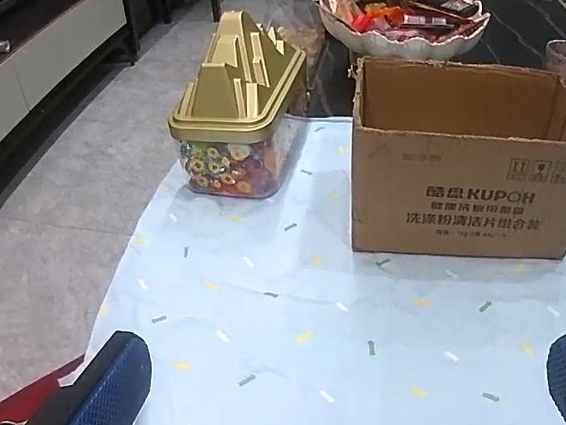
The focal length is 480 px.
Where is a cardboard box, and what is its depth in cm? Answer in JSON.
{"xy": [465, 158], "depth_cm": 40.7}
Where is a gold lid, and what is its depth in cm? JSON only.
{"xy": [247, 76], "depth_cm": 52.4}
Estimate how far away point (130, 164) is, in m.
1.307
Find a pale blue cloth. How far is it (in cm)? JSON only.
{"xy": [339, 400], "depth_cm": 37.6}
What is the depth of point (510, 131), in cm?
54.8
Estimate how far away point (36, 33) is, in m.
1.173
